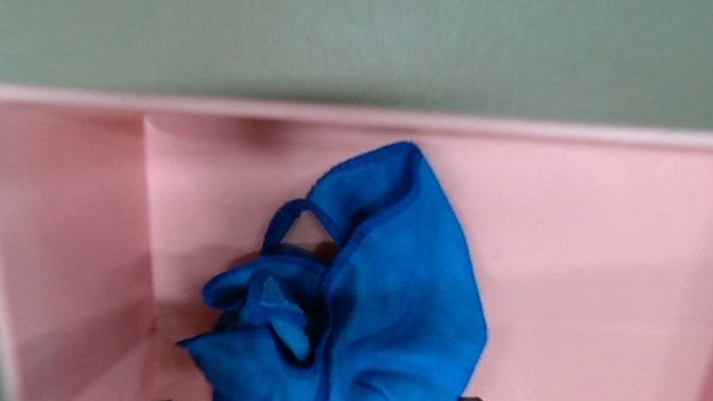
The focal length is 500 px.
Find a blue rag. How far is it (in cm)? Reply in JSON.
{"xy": [352, 348], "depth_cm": 22.8}
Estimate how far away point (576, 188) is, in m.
0.238
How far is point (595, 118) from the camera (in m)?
0.229
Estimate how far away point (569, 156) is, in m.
0.234
